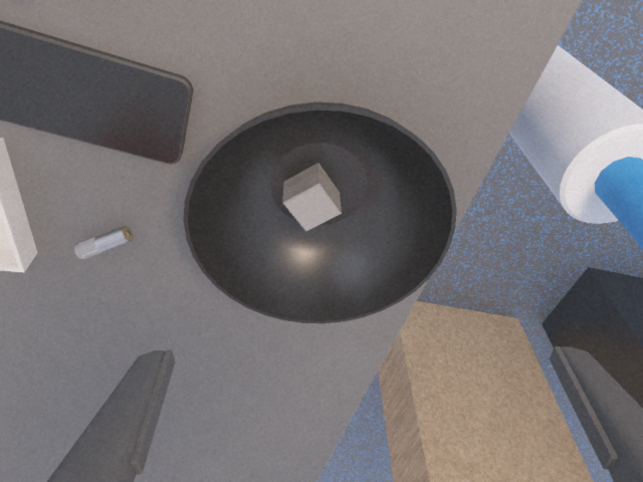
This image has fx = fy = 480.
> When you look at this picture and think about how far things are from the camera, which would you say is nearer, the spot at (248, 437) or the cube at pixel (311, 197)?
The cube at pixel (311, 197), it seems.
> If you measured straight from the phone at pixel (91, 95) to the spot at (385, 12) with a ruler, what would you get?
I get 20.6 centimetres.
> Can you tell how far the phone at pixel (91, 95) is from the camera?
Depth: 33.0 centimetres.
